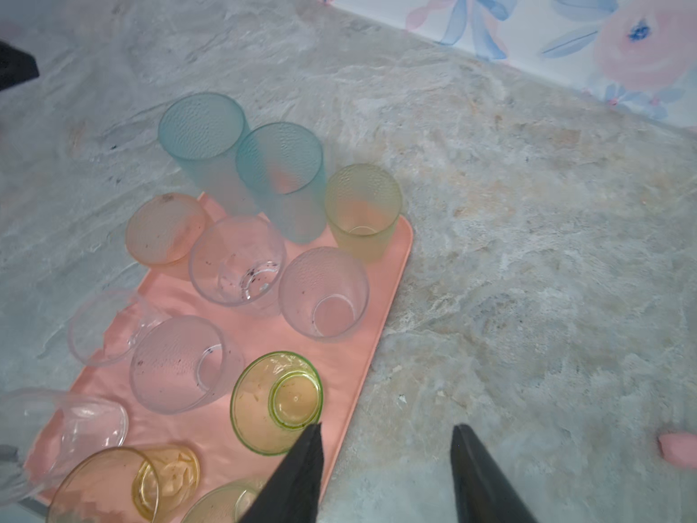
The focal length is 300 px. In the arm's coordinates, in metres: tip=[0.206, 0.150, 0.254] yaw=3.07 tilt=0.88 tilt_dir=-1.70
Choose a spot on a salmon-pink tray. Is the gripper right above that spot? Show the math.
Salmon-pink tray: at (199, 429)
Spot straight below the gripper: (370, 418)
Offset right in the picture ~ -0.171 m
Offset up in the picture ~ -0.007 m
Picture right, in the arm's axes = (cos(yaw), sin(yaw)) = (cos(3.07), sin(3.07)) = (-0.997, 0.072)
Picture up, in the arm's axes = (-sin(yaw), cos(yaw)) = (-0.072, -0.997)
Move = offset right * picture right + offset up * picture up = -0.171 * (-0.997, 0.072) + (-0.007) * (-0.072, -0.997) = (0.171, -0.005) m
New position = tip + move = (0.206, 0.150) + (0.171, -0.005) = (0.377, 0.145) m
Distance to move = sqrt(0.171**2 + (-0.005)**2) = 0.171 m
Lined up (within 0.02 m)? 0.171 >= 0.02, so no
